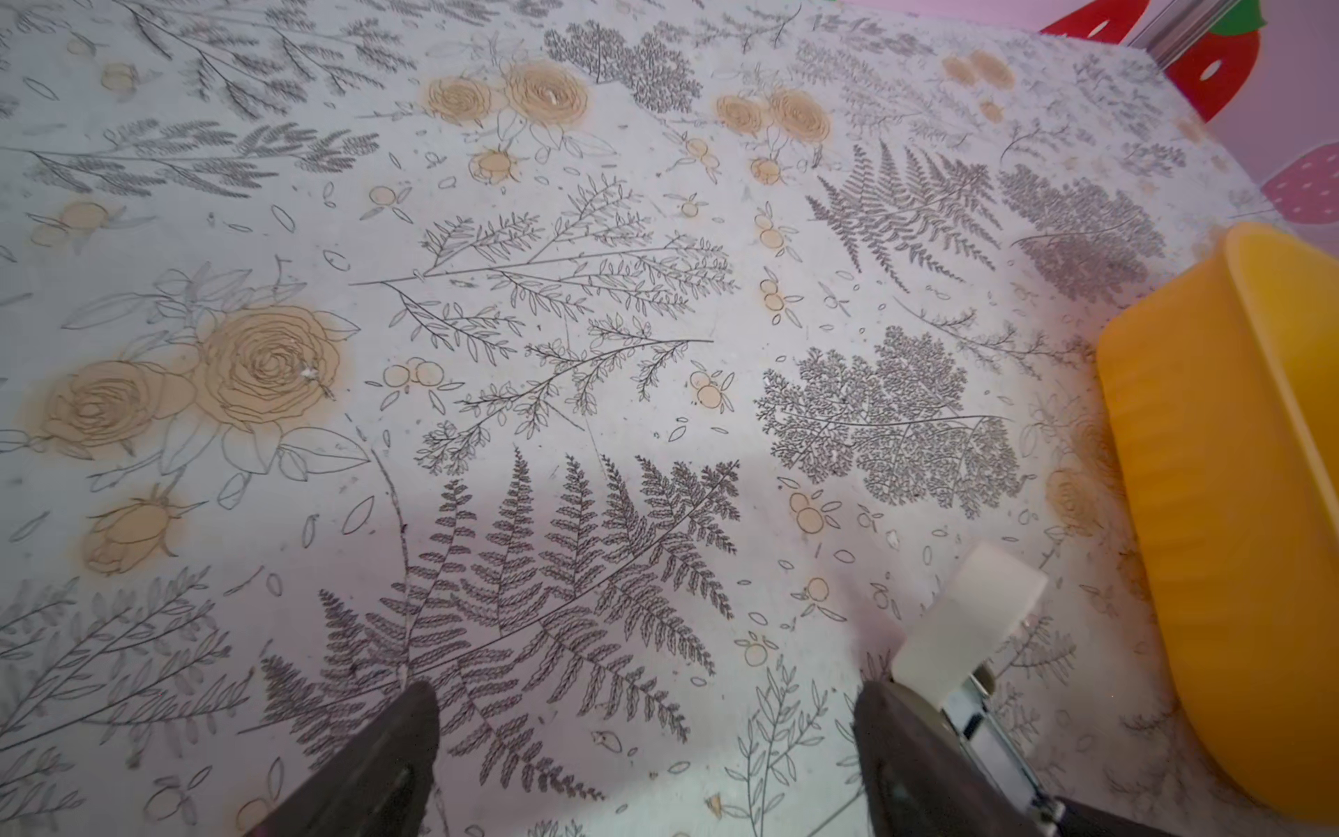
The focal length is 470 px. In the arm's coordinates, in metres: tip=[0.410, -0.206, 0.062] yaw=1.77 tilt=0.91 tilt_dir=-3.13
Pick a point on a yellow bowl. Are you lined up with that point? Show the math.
Yellow bowl: at (1188, 440)
Going straight down, the gripper lands at: (603, 694)
Error right in the image ≈ 0.248 m
Error up in the image ≈ 0.089 m
Image right, in the arm's axes = (cos(yaw), sin(yaw)) = (cos(1.77), sin(1.77)) = (-0.198, 0.980)
Image up, in the arm's axes = (-sin(yaw), cos(yaw)) = (-0.980, -0.198)
Move = error right × image right + error up × image up = 0.248 × (-0.198, 0.980) + 0.089 × (-0.980, -0.198) = (-0.136, 0.225) m
Target = tip + move = (0.410, -0.206) + (-0.136, 0.225) = (0.274, 0.019) m
Distance to move = √((-0.136)² + 0.225²) = 0.263 m
Lined up (within 0.02 m)? 0.263 ≥ 0.02, so no
